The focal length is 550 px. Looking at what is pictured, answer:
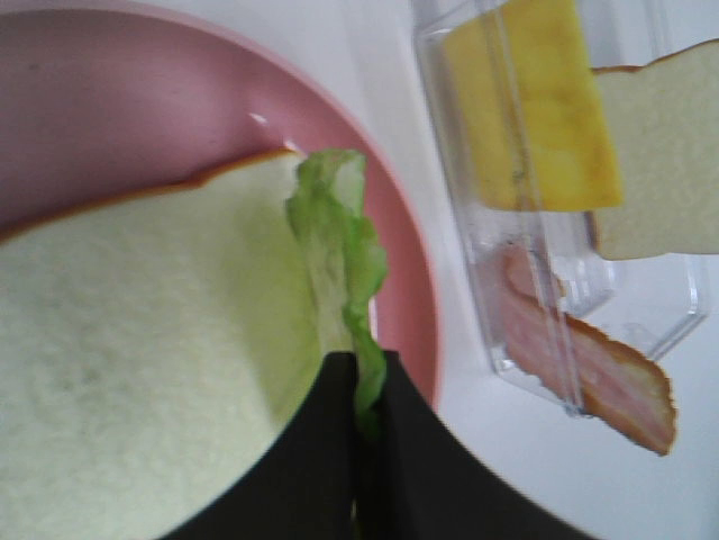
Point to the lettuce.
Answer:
(337, 242)

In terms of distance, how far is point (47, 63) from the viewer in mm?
155

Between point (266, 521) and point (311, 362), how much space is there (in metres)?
0.13

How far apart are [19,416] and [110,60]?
0.10m

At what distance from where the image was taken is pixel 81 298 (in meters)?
0.15

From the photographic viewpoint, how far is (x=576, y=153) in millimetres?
204

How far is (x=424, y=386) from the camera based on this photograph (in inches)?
8.66

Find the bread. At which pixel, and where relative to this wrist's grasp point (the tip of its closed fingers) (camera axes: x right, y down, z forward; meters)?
(135, 359), offset (-0.062, 0.000, 0.036)

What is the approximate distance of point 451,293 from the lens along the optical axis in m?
0.27

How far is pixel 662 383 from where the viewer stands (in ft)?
0.67

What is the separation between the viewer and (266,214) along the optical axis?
0.18m

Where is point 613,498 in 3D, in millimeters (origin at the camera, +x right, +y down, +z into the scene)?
(164, 162, 359)

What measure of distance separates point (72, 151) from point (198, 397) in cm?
8.2

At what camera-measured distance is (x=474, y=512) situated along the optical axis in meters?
0.06

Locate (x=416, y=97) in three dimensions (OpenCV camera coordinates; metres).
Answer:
(0.027, -0.068, 0.255)

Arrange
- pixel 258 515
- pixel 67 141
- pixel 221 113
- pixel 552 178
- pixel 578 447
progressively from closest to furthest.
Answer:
1. pixel 258 515
2. pixel 67 141
3. pixel 221 113
4. pixel 552 178
5. pixel 578 447

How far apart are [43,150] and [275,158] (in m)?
0.07

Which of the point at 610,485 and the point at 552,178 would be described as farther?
the point at 610,485
